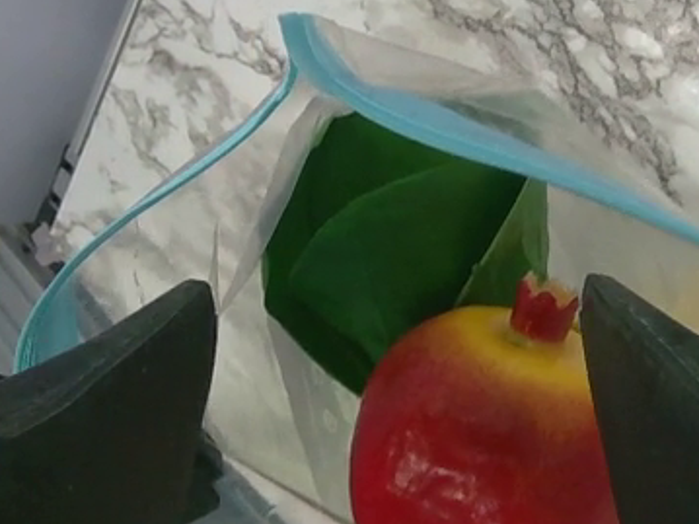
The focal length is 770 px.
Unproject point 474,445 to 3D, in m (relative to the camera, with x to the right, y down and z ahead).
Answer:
(0.024, 0.035, 0.150)

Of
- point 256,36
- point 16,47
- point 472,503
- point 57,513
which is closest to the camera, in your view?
point 57,513

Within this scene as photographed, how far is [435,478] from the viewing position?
0.504 feet

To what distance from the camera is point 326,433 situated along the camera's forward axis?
44.6 centimetres

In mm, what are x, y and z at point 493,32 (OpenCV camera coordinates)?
(71, -113, 364)

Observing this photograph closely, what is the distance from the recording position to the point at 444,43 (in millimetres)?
381

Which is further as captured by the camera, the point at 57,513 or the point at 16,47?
the point at 16,47

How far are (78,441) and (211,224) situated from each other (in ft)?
1.32

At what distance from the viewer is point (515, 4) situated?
35.6 cm

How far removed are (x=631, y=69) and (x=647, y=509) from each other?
10.35 inches

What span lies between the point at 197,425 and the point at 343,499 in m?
0.32

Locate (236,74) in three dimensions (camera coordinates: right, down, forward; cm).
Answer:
(-6.9, -11.5, 47.1)

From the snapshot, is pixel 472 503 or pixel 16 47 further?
pixel 16 47

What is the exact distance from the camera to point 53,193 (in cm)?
62.7

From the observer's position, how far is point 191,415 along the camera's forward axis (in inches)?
5.41

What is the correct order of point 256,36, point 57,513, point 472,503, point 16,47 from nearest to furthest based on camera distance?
point 57,513 < point 472,503 < point 256,36 < point 16,47

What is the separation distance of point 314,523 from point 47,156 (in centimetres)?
35.5

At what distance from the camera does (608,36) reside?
33.0 cm

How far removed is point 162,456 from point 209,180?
0.38 m

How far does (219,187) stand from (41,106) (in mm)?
194

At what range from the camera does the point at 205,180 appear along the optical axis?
49.2 cm

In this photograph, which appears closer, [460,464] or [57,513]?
[57,513]

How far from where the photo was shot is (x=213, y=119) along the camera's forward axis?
0.48 metres
